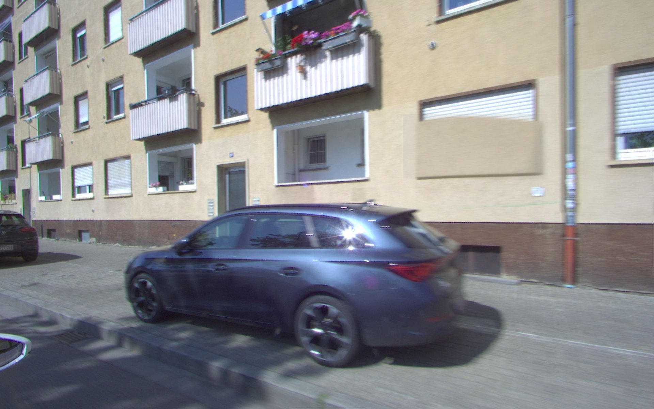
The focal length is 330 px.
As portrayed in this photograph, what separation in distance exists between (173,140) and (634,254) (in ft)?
37.4

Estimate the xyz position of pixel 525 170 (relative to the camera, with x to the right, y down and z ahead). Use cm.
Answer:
(326, -63, 551)

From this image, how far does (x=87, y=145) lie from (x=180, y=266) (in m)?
13.3

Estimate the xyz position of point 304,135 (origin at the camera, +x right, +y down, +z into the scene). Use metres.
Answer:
(-0.64, -2.03, 9.44)

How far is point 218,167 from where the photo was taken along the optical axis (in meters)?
9.59

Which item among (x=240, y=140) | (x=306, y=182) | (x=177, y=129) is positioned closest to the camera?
(x=306, y=182)

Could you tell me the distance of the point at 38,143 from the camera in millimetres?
15601

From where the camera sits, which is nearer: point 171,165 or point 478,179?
point 478,179

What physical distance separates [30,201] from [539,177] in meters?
22.9

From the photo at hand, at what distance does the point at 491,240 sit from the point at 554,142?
1785mm

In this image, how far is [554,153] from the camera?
17.4 ft

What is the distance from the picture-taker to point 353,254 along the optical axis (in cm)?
303

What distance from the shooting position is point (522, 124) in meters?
5.65

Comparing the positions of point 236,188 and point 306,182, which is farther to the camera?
point 236,188

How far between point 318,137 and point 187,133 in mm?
4163

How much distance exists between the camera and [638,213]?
16.0 ft

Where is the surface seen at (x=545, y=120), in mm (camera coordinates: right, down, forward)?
(3512, -1399, 5394)

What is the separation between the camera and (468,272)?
617 centimetres

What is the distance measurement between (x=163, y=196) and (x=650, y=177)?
11.8 metres

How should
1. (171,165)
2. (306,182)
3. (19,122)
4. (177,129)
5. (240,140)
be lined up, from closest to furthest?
(306,182), (240,140), (177,129), (171,165), (19,122)

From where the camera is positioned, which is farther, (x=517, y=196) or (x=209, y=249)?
(x=517, y=196)

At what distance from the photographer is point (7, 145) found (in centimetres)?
1973

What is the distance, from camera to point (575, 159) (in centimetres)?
521
